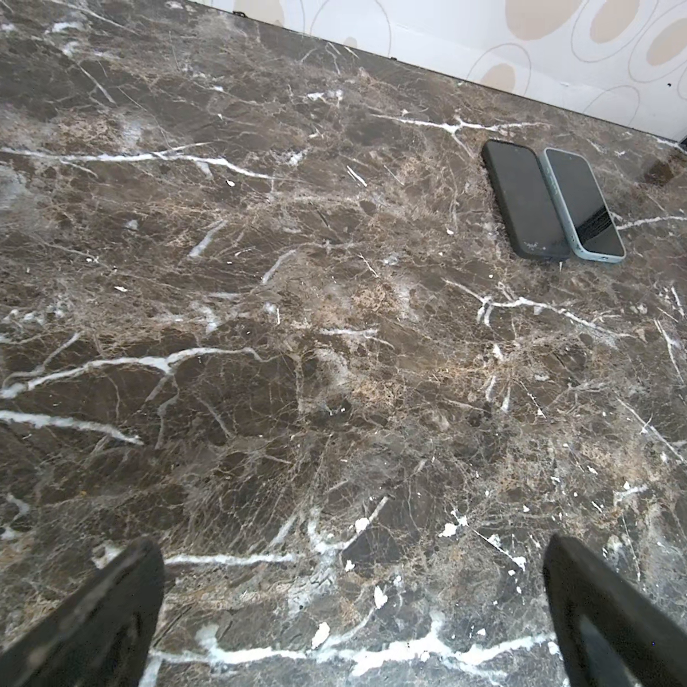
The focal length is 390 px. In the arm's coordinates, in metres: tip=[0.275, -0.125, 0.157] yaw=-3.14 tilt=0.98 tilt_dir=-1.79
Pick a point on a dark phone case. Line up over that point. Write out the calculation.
Dark phone case: at (560, 253)
Going straight down, the gripper lands at: (270, 563)
Error right in the picture ≈ 0.279 m
Error up in the picture ≈ 0.269 m
Picture right, in the arm's axes = (cos(yaw), sin(yaw)) = (cos(-3.14), sin(-3.14)) = (-1.000, -0.002)
Picture up, in the arm's axes = (-sin(yaw), cos(yaw)) = (0.002, -1.000)
Move = error right × picture right + error up × picture up = 0.279 × (-1.000, -0.002) + 0.269 × (0.002, -1.000) = (-0.278, -0.270) m
Goal = tip + move = (0.275, -0.125) + (-0.278, -0.270) = (-0.003, -0.395) m
Distance to move = √((-0.278)² + (-0.270)²) = 0.388 m
Lined up before the move (within 0.02 m)? 0.388 ≥ 0.02, so no
